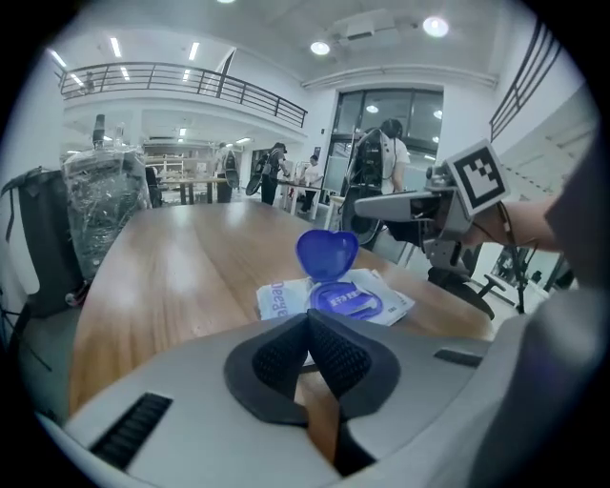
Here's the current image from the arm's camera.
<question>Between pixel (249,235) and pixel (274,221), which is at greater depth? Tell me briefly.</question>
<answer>I think pixel (274,221).</answer>
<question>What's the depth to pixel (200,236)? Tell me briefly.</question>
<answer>Close to 32.0cm.</answer>
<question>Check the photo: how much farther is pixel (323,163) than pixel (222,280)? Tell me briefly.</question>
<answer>Around 507.6cm, I think.</answer>
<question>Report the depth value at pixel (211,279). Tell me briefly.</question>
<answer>I'd say 21.0cm.</answer>
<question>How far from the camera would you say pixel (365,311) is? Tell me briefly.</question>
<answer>Approximately 17.3cm.</answer>
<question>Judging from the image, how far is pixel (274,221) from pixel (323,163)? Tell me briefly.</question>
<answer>Approximately 572.7cm.</answer>
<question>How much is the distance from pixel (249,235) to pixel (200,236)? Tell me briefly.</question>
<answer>Around 12.9cm, point to point.</answer>
